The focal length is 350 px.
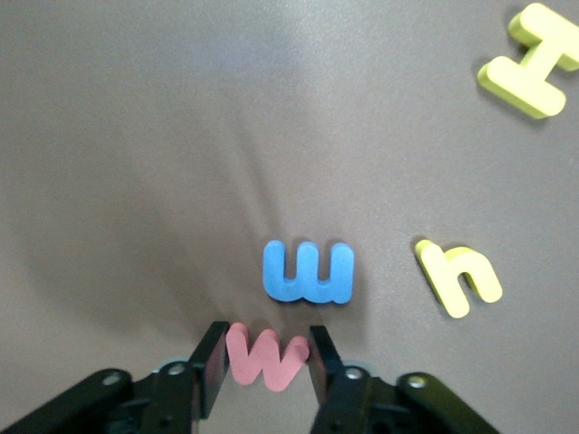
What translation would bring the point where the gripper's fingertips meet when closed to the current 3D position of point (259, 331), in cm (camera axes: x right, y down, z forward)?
(-0.4, -1.4, -1.2)

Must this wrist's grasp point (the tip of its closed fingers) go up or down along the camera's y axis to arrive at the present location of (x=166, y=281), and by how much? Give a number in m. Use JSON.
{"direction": "up", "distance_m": 0.036}

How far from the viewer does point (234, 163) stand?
142 millimetres

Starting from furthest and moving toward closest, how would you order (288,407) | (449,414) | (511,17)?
(288,407)
(511,17)
(449,414)

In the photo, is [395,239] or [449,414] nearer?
[449,414]

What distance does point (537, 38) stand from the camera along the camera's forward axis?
0.416 feet

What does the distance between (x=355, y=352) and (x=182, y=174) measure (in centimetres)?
10.6

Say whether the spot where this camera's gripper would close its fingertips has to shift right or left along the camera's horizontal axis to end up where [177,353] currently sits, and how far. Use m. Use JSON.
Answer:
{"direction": "left", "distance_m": 0.041}

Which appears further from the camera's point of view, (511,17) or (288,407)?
(288,407)

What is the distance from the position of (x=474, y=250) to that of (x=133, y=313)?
0.148 metres

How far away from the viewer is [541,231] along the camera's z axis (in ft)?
0.469

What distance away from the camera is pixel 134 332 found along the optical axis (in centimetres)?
15.4

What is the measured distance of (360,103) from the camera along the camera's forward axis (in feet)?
0.451

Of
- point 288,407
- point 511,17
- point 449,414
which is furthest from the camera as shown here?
point 288,407

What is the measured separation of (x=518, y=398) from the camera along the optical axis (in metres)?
0.155

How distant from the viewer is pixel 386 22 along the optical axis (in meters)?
0.133

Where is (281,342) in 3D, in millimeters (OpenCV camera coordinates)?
(-5, 53, 153)

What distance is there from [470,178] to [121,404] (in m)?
0.147

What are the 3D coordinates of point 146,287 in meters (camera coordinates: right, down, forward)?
(-0.063, 0.029, 0.151)

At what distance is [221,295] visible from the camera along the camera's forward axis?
0.151 metres

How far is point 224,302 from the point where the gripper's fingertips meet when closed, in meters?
0.035

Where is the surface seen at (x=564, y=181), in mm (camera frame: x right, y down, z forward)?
(110, -16, 140)

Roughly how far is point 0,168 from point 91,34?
0.067m

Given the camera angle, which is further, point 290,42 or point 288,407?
point 288,407

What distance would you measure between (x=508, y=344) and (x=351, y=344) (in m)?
0.068

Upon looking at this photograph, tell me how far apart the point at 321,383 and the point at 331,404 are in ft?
0.097

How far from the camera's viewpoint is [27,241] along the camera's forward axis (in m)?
0.149
